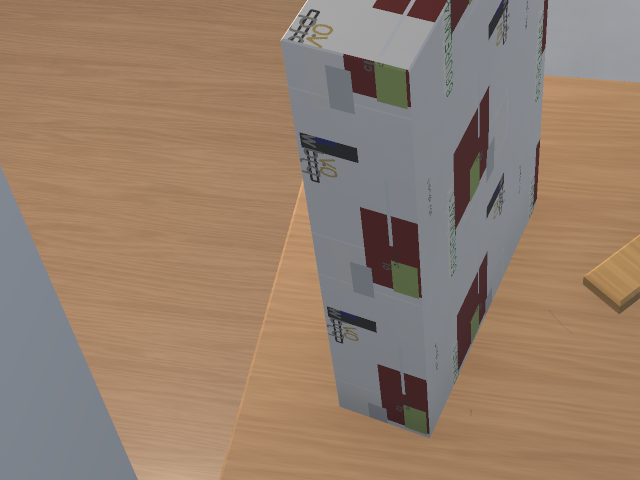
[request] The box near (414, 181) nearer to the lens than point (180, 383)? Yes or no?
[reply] yes
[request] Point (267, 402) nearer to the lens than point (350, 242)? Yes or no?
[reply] no
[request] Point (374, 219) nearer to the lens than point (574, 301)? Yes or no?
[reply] yes
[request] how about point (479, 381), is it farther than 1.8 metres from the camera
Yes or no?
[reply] no
